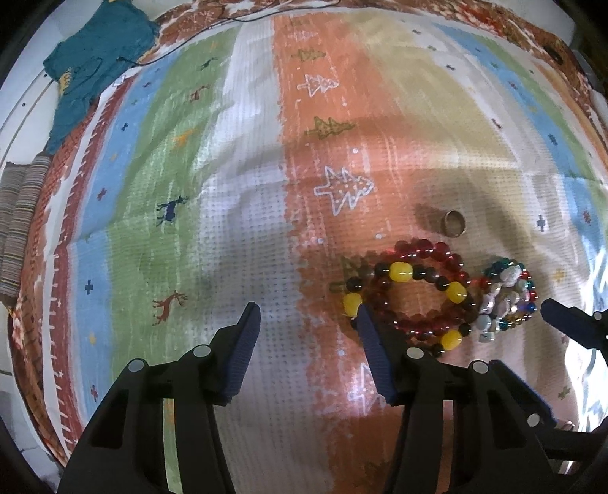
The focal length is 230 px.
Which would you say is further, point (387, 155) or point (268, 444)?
point (387, 155)

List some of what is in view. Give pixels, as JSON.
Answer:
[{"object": "striped folded cloth", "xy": [19, 224]}, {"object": "dark-and-yellow bead bracelet", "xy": [414, 293]}, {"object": "teal garment", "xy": [95, 64]}, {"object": "metal ring", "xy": [454, 223]}]

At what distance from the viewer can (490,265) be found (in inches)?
5.30

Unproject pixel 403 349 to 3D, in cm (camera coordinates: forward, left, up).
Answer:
(7.9, -3.7, -3.8)

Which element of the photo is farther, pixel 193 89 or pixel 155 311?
pixel 193 89

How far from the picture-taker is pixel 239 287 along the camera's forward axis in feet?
0.47

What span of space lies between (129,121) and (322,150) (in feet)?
0.96

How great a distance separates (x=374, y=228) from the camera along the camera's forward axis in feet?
0.49

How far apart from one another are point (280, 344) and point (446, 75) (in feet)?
1.09

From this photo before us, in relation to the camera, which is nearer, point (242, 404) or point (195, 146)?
point (242, 404)

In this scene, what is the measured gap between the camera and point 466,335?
0.12 meters

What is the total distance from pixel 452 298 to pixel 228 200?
6.56 inches

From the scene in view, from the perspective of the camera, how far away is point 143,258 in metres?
0.16

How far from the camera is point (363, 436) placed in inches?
4.38

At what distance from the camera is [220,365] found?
72 mm

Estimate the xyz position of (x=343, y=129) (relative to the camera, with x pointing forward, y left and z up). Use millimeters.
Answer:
(173, -29, 100)

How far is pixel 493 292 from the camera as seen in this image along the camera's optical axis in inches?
5.01
